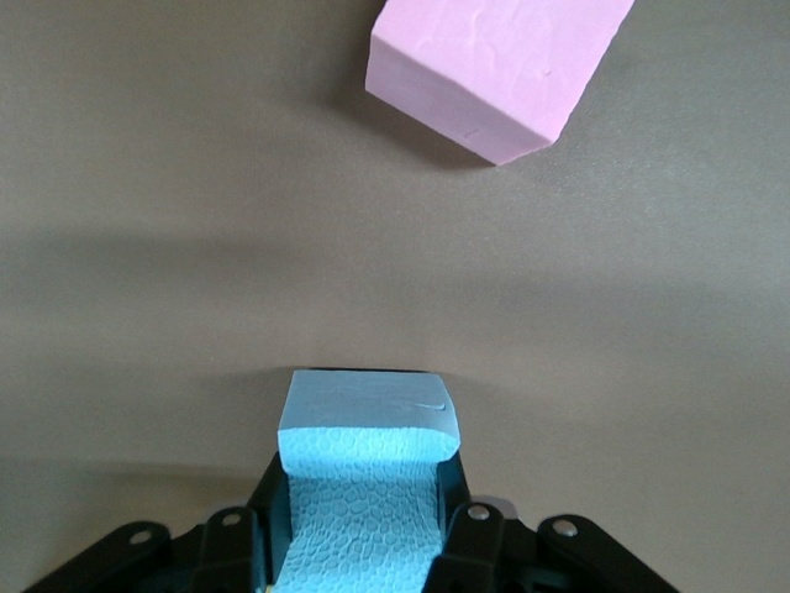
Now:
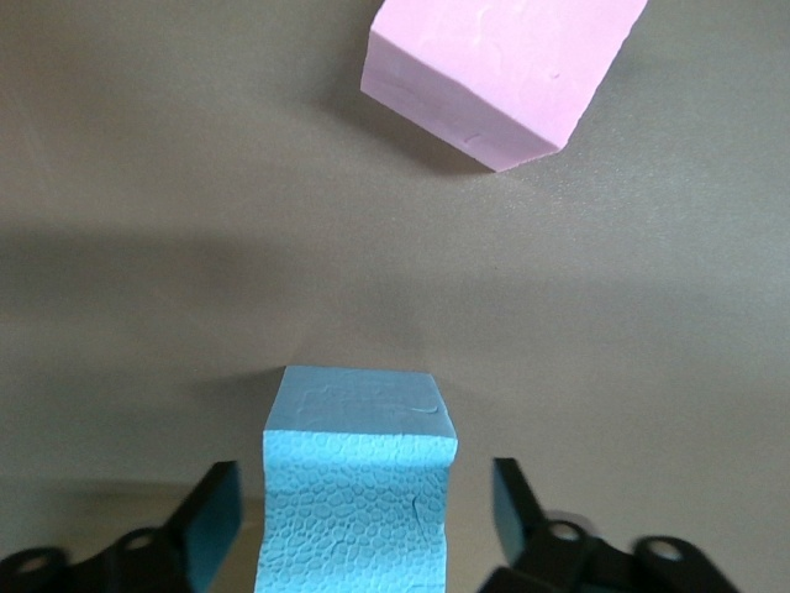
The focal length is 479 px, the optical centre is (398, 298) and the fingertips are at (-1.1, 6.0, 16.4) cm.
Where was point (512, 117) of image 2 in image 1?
[506, 114]
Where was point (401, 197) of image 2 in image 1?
[406, 191]
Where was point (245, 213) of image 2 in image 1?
[256, 208]
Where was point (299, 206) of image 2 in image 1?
[308, 202]
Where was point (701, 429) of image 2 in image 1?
[702, 413]
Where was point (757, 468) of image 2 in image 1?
[758, 452]
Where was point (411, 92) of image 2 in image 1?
[412, 90]
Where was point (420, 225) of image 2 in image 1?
[424, 218]
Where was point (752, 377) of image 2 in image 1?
[752, 362]
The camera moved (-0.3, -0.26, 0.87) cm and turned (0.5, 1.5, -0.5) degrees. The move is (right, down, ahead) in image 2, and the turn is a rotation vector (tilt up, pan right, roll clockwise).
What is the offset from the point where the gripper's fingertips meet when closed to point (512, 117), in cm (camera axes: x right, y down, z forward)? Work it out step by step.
Same point in image 1: (506, 114)
Lens distortion: small
Corrected for the turn = (506, 114) rotated by (-0.5, -1.5, 0.5) degrees = (494, 121)
Parallax in x = 494 - 512 = -18 px
Pixels from centre = 494 - 398 = 96 px
Depth = (focal length × move right - pixels from centre × move ahead) / parallax = (479 × (-0.3) - 96 × 0.87) / (-18) = (-143.7 - 83.52) / (-18) = -227.22 / (-18) = 12.6 cm
Right of the camera = (x - centre x) × depth / focal length = (512 - 398) × 12.6 / 479 = 3.0 cm
Down from the camera = (y - centre y) × depth / focal length = (117 - 298) × 12.6 / 479 = -4.8 cm
From the fingertips = (right, down, depth) - fingertips = (3.0, -4.8, 12.6) - (-1.1, 6.0, 16.4) = (4.1, -10.8, -3.8) cm
Between the fingers? no
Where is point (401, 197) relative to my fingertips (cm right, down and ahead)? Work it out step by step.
Same point in image 1: (406, 191)
Lens distortion: small
Corrected for the turn = (406, 191) rotated by (-0.5, -1.5, 0.5) degrees = (394, 195)
Parallax in x = 394 - 401 = -7 px, too small to triangulate
Depth ≈ 18.8 cm
Right of the camera = (x - centre x) × depth / focal length = (401 - 398) × 18.8 / 479 = 0.1 cm
Down from the camera = (y - centre y) × depth / focal length = (197 - 298) × 18.8 / 479 = -4.0 cm
From the fingertips = (right, down, depth) - fingertips = (0.1, -4.0, 18.8) - (-1.1, 6.0, 16.4) = (1.2, -10.0, 2.4) cm
Between the fingers? no
